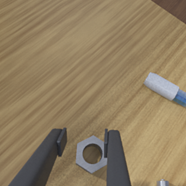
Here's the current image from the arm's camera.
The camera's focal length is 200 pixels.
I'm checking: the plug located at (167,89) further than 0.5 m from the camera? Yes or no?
no
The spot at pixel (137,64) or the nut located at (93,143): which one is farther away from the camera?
the spot at pixel (137,64)
